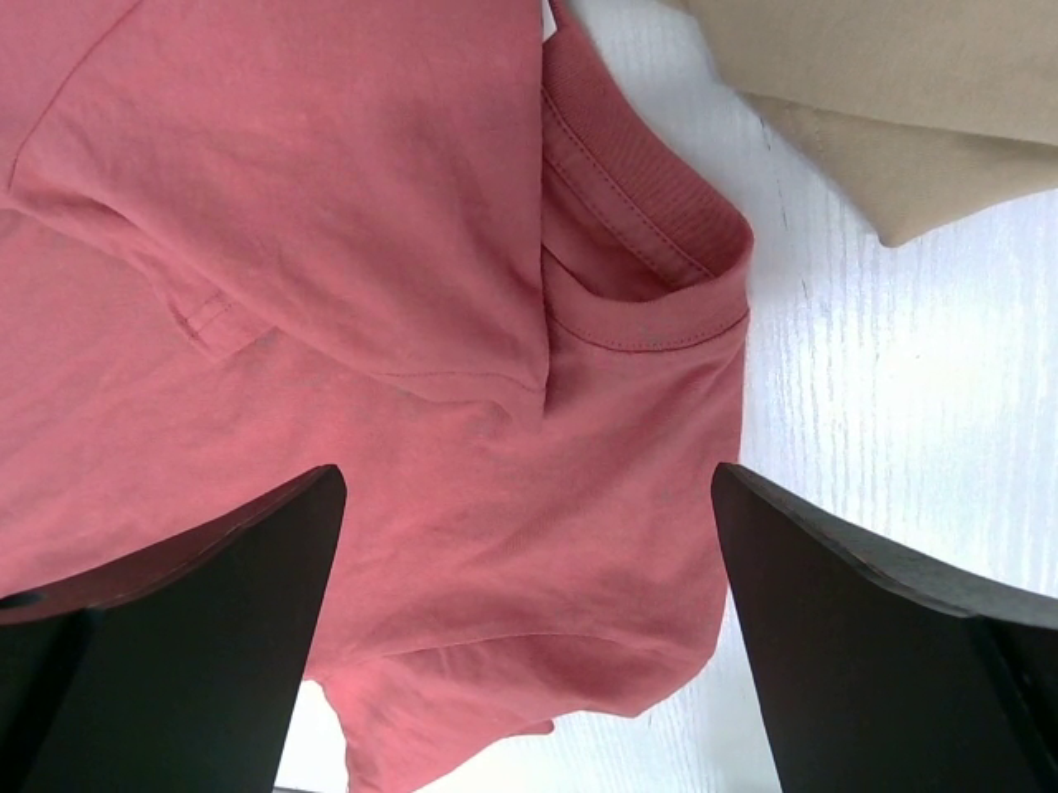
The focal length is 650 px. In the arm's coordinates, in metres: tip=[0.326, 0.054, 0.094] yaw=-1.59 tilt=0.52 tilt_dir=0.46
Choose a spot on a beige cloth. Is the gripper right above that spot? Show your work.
Beige cloth: at (919, 99)
Going straight down, the gripper lands at: (580, 374)
Error right in the image ~ 0.081 m
Error up in the image ~ 0.081 m
Image right, in the arm's axes = (cos(yaw), sin(yaw)) = (cos(-1.59), sin(-1.59)) = (-0.019, -1.000)
Image up, in the arm's axes = (-sin(yaw), cos(yaw)) = (1.000, -0.019)
Move = error right * image right + error up * image up = 0.081 * (-0.019, -1.000) + 0.081 * (1.000, -0.019) = (0.079, -0.083) m
Target = tip + move = (0.326, 0.054) + (0.079, -0.083) = (0.405, -0.029) m
Distance to move = sqrt(0.079**2 + (-0.083)**2) = 0.115 m
Lined up (within 0.02 m)? 0.115 >= 0.02, so no
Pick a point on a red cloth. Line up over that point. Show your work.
Red cloth: at (314, 172)
Going straight down, the gripper lands at: (580, 374)
Error right in the image ~ -0.087 m
Error up in the image ~ 0.060 m
Image right, in the arm's axes = (cos(yaw), sin(yaw)) = (cos(-1.59), sin(-1.59)) = (-0.019, -1.000)
Image up, in the arm's axes = (-sin(yaw), cos(yaw)) = (1.000, -0.019)
Move = error right * image right + error up * image up = -0.087 * (-0.019, -1.000) + 0.060 * (1.000, -0.019) = (0.062, 0.086) m
Target = tip + move = (0.326, 0.054) + (0.062, 0.086) = (0.388, 0.140) m
Distance to move = sqrt(0.062**2 + 0.086**2) = 0.106 m
Already lined up (within 0.02 m)? 0.106 >= 0.02, so no
